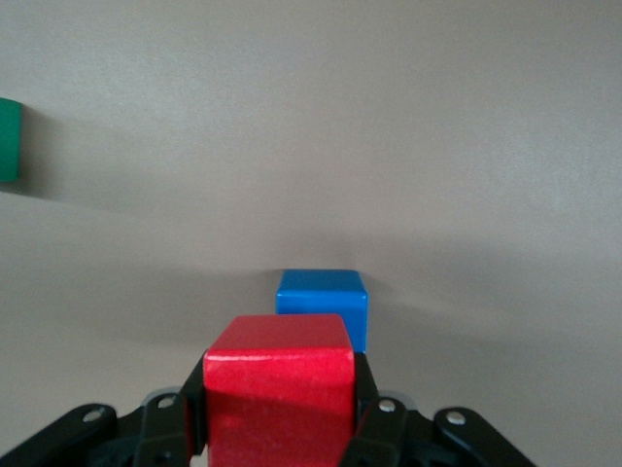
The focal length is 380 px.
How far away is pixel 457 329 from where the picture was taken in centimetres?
25.2

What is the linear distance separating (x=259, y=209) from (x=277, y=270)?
0.042 meters

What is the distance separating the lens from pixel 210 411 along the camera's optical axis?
0.409ft

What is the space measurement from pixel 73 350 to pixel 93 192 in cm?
11.1

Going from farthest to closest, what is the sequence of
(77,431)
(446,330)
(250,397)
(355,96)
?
(446,330) > (355,96) > (250,397) > (77,431)

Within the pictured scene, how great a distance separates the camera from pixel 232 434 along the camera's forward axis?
0.406 feet

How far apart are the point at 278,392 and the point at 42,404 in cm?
23.6

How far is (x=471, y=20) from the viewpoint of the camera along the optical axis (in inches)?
8.74

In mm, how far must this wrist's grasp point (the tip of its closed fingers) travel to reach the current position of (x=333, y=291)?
53

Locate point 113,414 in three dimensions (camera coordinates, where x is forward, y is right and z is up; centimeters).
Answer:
(11.0, -5.9, -5.3)

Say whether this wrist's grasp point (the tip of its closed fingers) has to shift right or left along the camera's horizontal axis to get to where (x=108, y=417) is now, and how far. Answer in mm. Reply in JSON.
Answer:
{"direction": "left", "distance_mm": 49}

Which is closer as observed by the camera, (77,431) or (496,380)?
(77,431)

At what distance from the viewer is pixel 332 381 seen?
0.123 meters

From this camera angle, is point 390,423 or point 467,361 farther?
point 467,361

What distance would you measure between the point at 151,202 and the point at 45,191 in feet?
0.224

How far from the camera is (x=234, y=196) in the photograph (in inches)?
9.39

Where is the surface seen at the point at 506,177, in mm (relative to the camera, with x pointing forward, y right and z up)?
(236, 122, 36)

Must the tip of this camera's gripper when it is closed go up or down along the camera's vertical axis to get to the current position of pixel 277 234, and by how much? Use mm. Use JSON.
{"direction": "up", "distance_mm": 60}

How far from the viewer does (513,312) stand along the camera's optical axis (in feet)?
0.822

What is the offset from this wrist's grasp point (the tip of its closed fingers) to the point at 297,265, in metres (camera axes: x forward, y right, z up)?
(0.082, 0.001, 0.040)

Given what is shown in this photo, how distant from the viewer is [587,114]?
230 millimetres

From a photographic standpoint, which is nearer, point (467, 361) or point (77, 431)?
point (77, 431)

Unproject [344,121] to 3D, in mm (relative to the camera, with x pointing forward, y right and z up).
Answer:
(231, 19, 70)

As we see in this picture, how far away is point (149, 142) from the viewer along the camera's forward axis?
23.4 cm

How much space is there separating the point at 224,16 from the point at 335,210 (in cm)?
13.4

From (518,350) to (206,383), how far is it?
0.220 m

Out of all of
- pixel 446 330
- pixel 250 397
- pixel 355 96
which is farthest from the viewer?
pixel 446 330
